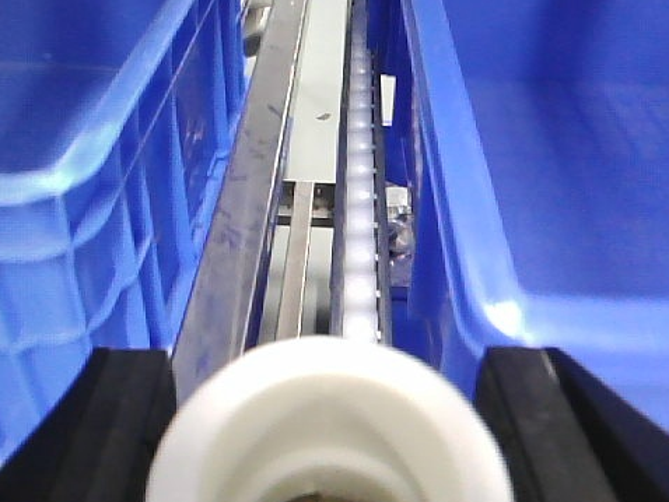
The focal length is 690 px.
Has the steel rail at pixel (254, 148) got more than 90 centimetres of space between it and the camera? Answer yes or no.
No.
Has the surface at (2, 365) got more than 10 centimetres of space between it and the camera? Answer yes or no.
Yes.
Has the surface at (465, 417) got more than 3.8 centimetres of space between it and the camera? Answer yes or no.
Yes.
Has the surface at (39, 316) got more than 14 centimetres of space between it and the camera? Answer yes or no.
Yes.
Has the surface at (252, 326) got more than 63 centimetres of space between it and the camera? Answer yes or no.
No.
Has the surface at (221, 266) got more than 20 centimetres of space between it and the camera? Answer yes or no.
Yes.
